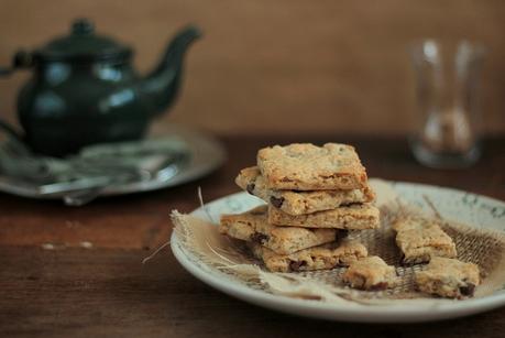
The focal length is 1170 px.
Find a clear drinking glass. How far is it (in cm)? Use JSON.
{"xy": [447, 104], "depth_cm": 92.8}
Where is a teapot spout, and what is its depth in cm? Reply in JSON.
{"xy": [168, 72], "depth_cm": 90.3}
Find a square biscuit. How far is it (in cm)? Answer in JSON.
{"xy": [299, 197], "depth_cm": 66.0}
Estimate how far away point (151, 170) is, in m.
0.839
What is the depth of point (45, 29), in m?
1.047
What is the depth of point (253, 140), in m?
0.987
